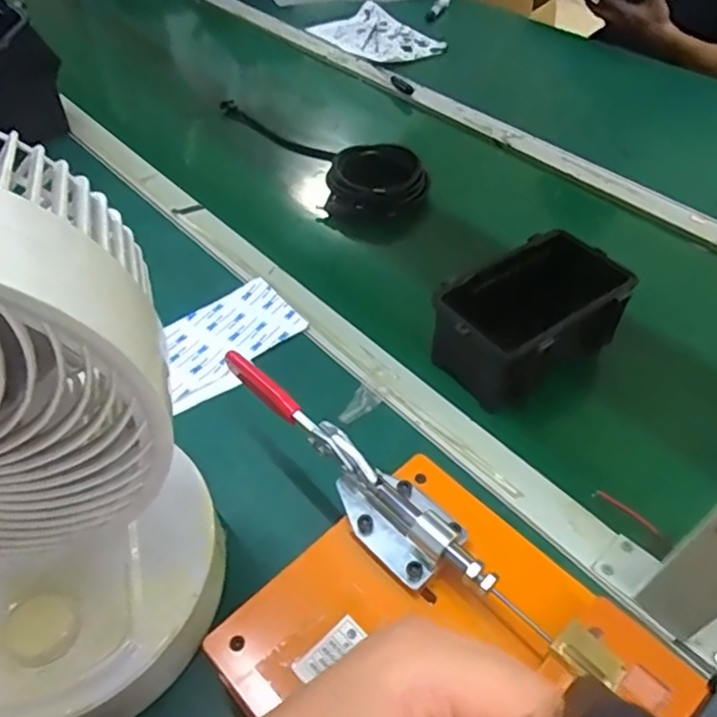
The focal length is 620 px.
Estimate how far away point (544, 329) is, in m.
0.521
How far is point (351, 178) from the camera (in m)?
0.835
